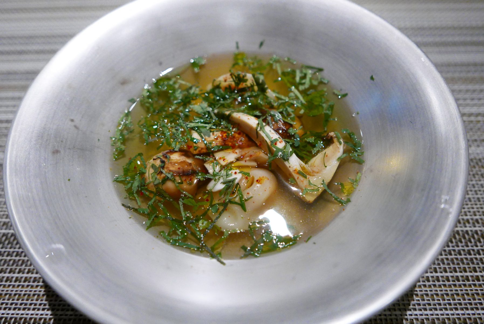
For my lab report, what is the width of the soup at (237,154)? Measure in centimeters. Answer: 12.4
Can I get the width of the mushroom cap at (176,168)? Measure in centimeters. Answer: 2.8
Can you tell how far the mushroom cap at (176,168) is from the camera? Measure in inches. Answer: 7.0
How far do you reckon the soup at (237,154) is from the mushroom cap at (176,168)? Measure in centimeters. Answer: 3.3
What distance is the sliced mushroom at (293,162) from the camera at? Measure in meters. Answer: 0.187
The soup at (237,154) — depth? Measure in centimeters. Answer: 19.3
